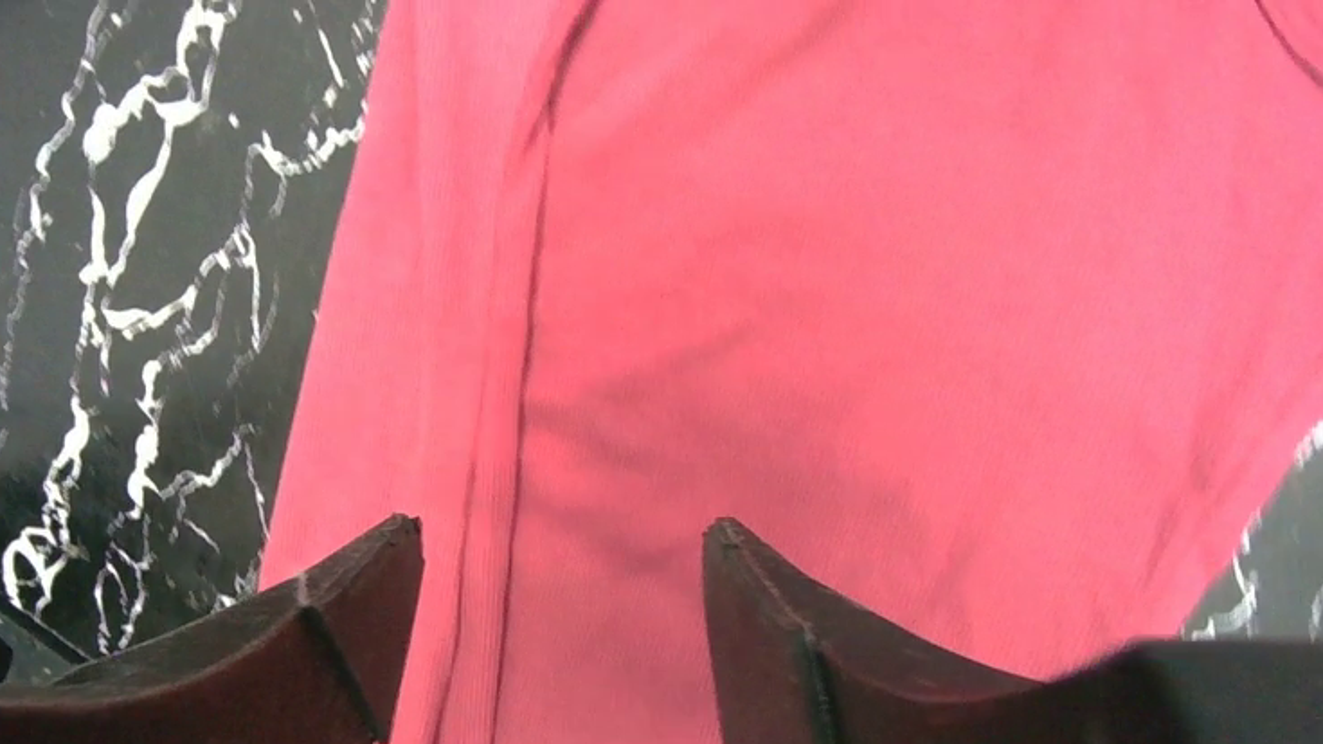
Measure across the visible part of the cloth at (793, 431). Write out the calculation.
Actual size: about 26.2 cm
Edge pixels: (294, 431), (1304, 431)
Size in pixels = 1304 - 294 = 1010 px
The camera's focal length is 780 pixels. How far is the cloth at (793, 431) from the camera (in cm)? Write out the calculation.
Distance from the camera = focal length * actual size / size in pixels = 780 * 26.2 / 1010 = 20.2 cm
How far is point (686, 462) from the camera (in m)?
0.213
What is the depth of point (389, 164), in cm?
22.4
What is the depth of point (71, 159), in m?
0.277
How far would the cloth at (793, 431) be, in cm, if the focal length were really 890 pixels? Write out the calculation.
Distance from the camera = focal length * actual size / size in pixels = 890 * 26.2 / 1010 = 23.1 cm
